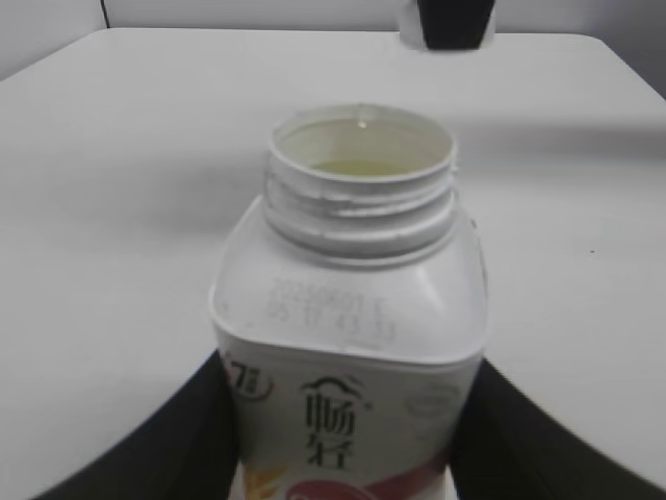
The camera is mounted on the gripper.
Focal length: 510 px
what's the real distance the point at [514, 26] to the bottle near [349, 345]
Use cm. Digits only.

59.8

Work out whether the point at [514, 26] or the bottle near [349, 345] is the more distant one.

point at [514, 26]

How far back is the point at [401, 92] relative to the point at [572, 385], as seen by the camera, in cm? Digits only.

25.5

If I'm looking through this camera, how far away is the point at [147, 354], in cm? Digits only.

20.8

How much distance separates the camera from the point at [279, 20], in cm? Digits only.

62.1

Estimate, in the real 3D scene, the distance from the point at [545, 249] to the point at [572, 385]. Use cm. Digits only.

8.7

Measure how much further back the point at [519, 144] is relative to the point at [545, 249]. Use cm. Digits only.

9.9

